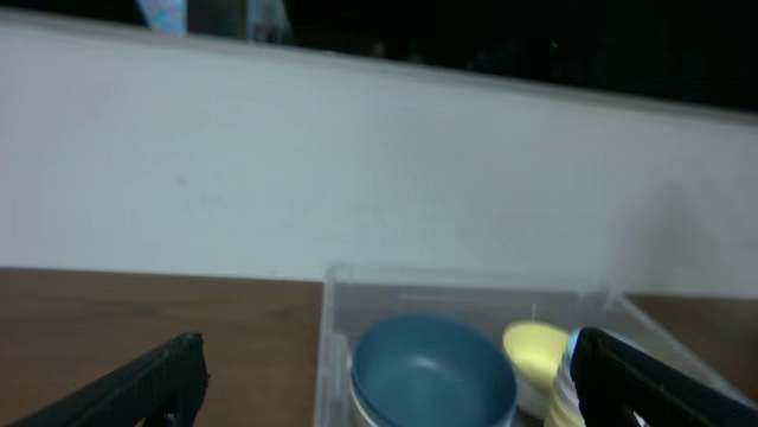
how much sideways and how much vertical for the gripper to target the blue bowl at (432,374)
Give it in m.
Answer:
Right: 0.061 meters, down: 0.291 meters
What forward advance puts the fingertips level with the blue bowl at (432,374)? Give it in m.
Answer:
About 0.248 meters
